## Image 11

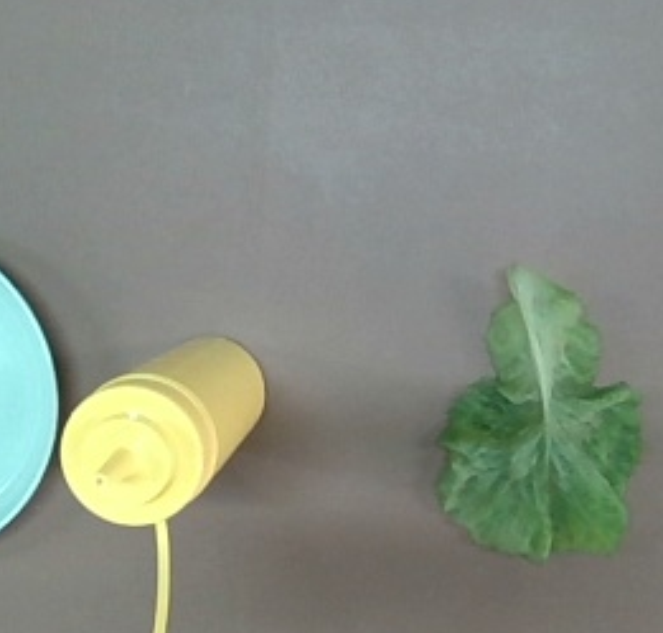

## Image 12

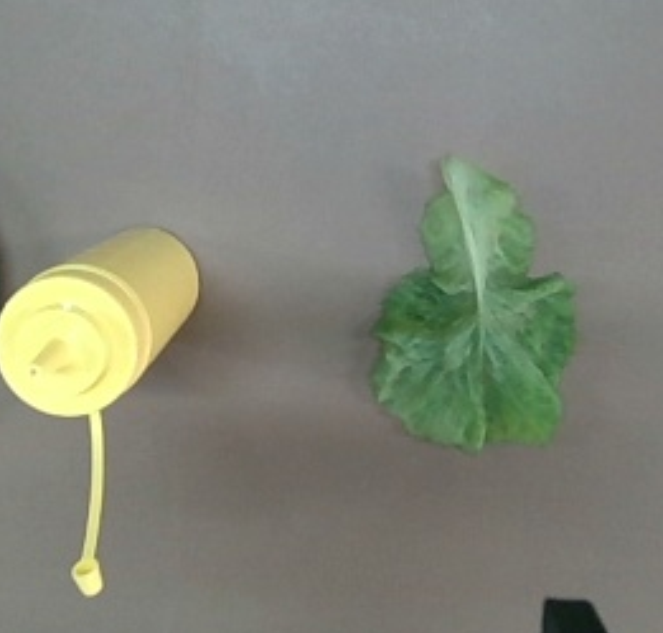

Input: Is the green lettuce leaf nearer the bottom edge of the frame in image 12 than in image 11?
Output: No
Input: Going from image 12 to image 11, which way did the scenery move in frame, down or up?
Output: Down
